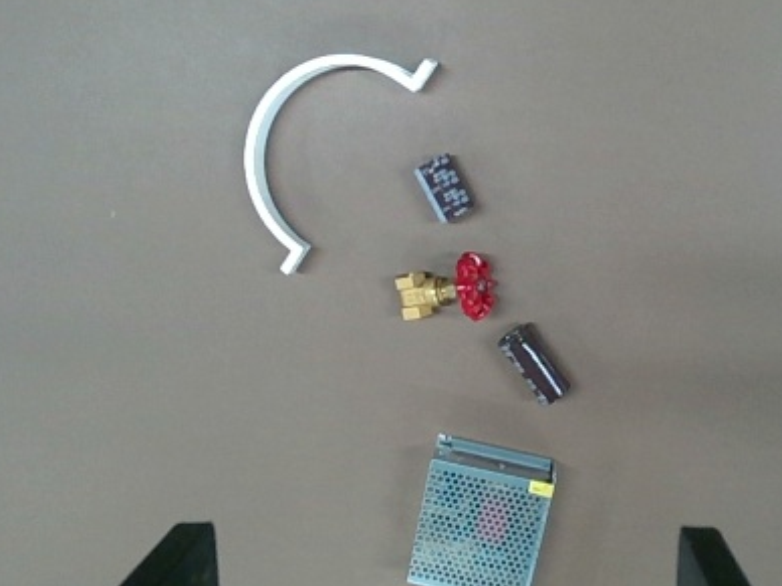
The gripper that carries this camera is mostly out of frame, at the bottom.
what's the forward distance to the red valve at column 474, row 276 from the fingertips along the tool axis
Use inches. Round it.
~17in

